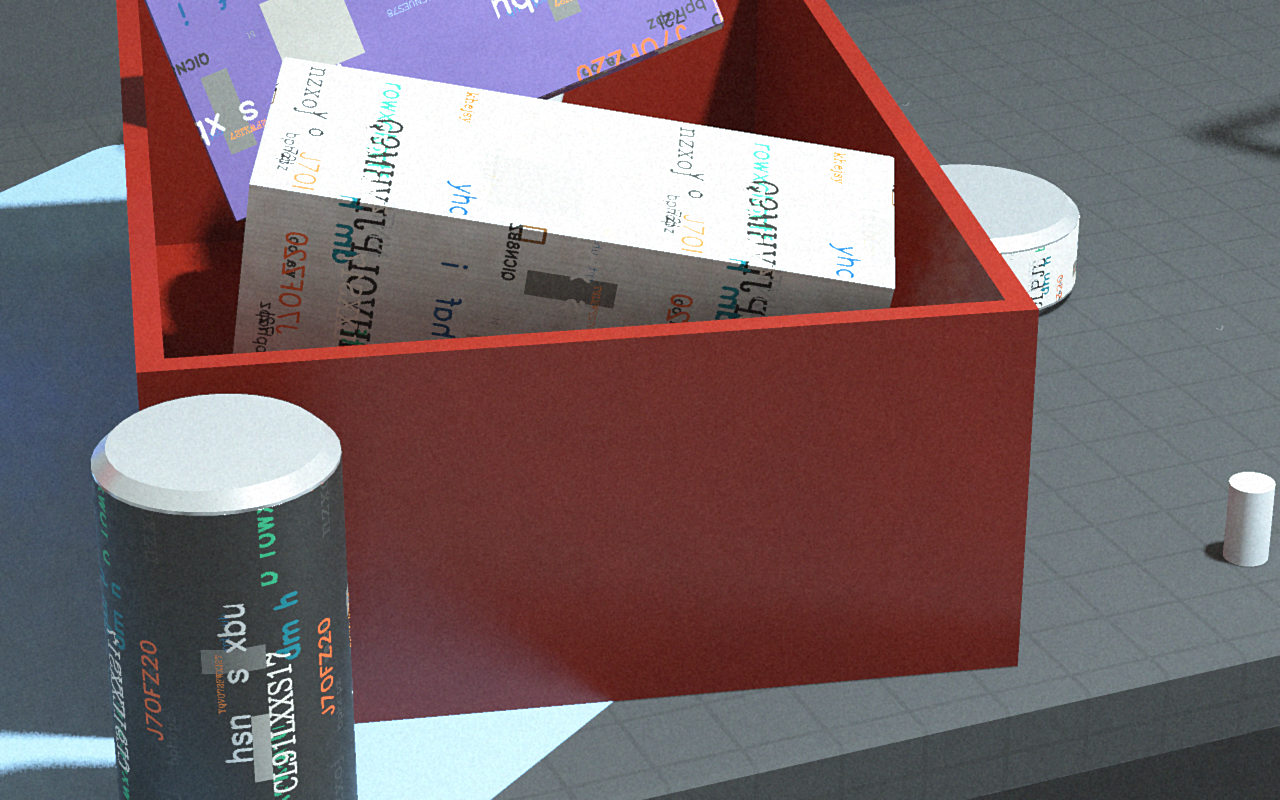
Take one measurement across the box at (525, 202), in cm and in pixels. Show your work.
True span ≈ 19.5 cm
Edges: (247, 206), (893, 199)
Span in the image = √((893 - 247)² + (206 - 199)²) = 646 px
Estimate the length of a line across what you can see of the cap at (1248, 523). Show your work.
True span ≈ 3.1 cm
Edges: (1244, 566), (1253, 473)
Span in the image = √((1253 - 1244)² + (566 - 473)²) = 93 px
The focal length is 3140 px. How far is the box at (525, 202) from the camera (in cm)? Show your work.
Depth = focal length × true span / span in the image = 3140 × 19.5 / 646 = 94.8 cm
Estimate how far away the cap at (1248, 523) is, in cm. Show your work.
Depth = focal length × true span / span in the image = 3140 × 3.1 / 93 = 104.7 cm
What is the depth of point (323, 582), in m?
0.83
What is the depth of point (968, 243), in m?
0.96
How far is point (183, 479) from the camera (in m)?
0.81
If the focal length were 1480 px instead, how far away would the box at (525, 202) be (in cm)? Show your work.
Depth = focal length × true span / span in the image = 1480 × 19.5 / 646 = 44.7 cm
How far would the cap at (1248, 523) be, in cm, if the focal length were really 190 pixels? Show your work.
Depth = focal length × true span / span in the image = 190 × 3.1 / 93 = 6.3 cm
